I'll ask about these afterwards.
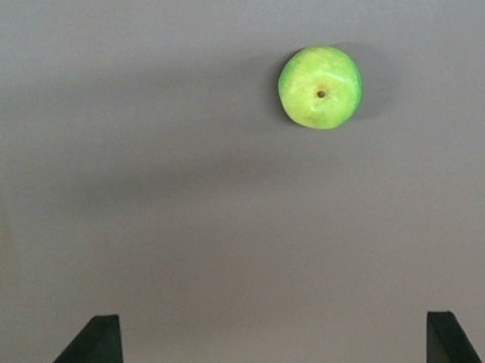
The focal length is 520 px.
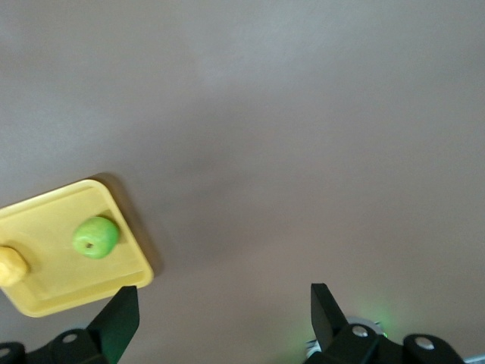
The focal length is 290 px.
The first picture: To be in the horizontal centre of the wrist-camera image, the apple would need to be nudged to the left.
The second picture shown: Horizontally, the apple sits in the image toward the left.
